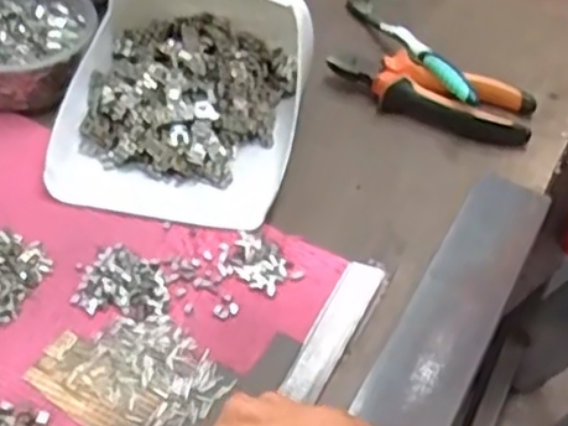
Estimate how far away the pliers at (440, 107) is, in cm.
59.7
